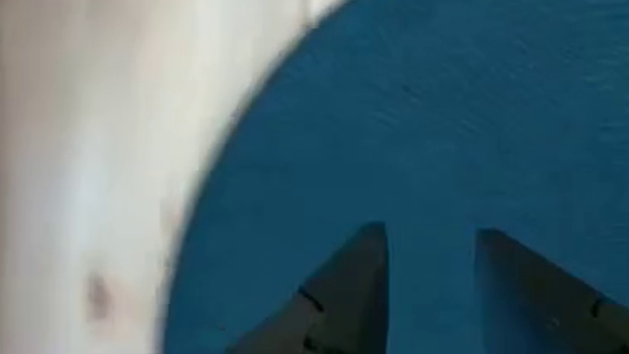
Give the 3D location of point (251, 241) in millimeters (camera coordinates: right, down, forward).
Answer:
(-24, 25, 216)

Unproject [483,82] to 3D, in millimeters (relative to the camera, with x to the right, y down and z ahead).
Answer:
(66, -37, 204)

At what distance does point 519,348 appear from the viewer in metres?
0.08

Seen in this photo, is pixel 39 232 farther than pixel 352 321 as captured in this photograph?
Yes

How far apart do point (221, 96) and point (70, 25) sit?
0.07 m

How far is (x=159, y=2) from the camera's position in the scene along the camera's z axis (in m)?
0.22

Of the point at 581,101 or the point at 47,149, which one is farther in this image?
the point at 47,149

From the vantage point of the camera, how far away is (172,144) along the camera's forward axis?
0.22 m

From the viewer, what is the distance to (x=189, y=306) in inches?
8.62

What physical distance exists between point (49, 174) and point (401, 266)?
142mm

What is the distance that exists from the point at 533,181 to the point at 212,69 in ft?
0.44

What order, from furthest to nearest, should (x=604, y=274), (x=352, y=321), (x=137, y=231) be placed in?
(x=137, y=231)
(x=604, y=274)
(x=352, y=321)

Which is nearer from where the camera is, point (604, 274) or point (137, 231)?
point (604, 274)

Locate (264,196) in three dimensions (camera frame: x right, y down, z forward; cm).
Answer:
(-1.9, 0.7, 21.5)

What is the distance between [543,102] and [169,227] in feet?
0.51

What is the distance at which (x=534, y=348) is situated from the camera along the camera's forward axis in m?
0.07

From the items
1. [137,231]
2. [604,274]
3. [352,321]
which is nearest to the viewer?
[352,321]

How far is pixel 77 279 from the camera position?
0.741ft

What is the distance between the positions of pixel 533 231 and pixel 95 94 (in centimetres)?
18.0

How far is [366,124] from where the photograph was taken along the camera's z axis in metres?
0.21

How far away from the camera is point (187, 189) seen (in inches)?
8.68

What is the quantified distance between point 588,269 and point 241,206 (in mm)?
138

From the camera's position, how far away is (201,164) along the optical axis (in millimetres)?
220
